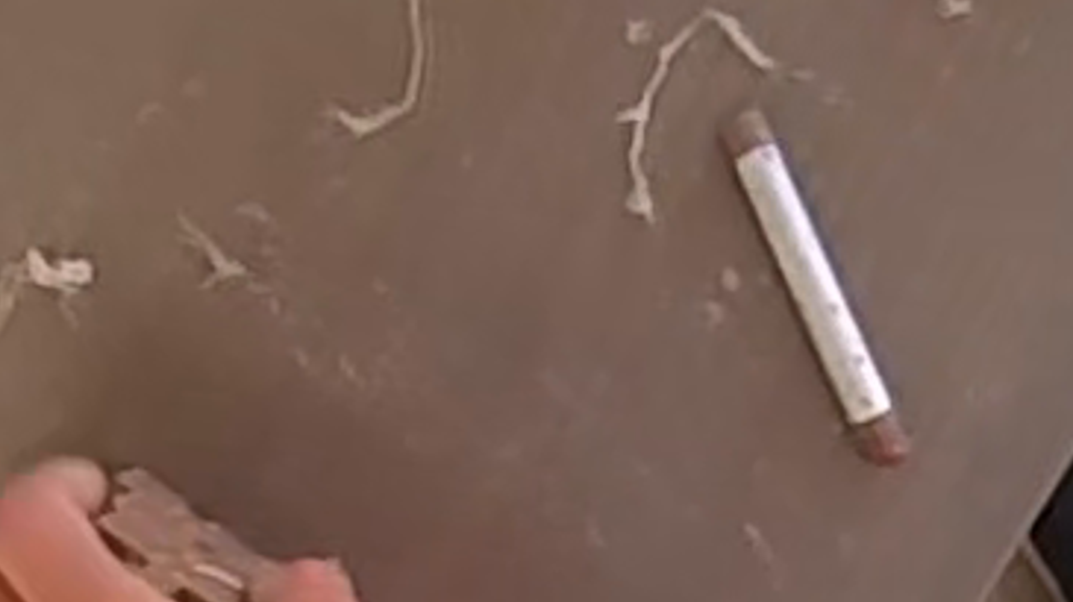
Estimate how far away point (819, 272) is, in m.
0.536
